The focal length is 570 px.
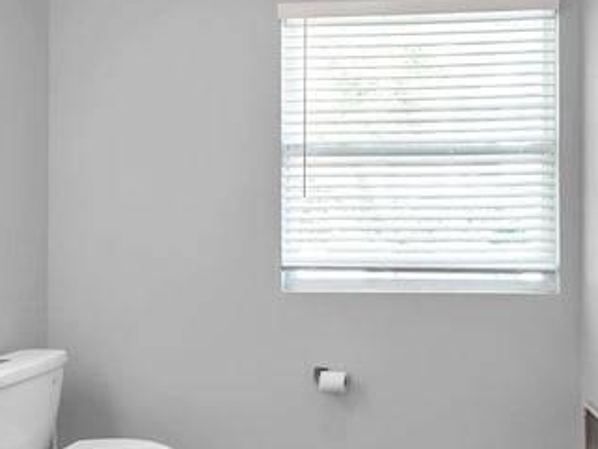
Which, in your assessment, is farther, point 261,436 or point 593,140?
point 261,436

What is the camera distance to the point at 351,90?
7.59ft

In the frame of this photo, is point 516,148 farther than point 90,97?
No

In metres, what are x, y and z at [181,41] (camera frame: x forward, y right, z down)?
(2.45, -0.46, -0.74)

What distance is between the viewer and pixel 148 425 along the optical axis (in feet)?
8.08

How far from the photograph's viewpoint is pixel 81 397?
8.29ft

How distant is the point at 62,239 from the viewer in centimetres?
256

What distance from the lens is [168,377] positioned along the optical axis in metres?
2.45

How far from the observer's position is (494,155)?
2.17 meters

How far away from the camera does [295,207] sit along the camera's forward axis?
2.36 m

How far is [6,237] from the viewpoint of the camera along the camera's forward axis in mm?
2340

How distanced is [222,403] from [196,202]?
0.83m

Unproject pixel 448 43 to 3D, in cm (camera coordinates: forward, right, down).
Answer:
(222, 60, -72)

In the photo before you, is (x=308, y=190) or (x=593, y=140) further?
(x=308, y=190)

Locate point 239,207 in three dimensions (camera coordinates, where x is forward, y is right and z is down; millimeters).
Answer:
(2390, -227, -67)

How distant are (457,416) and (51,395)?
1.50 m

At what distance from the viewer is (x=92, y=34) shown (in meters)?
2.53

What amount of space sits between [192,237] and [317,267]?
53 cm

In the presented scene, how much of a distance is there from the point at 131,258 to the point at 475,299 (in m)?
1.42

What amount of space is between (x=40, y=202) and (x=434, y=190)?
1.60 m

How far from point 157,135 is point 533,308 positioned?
1672mm
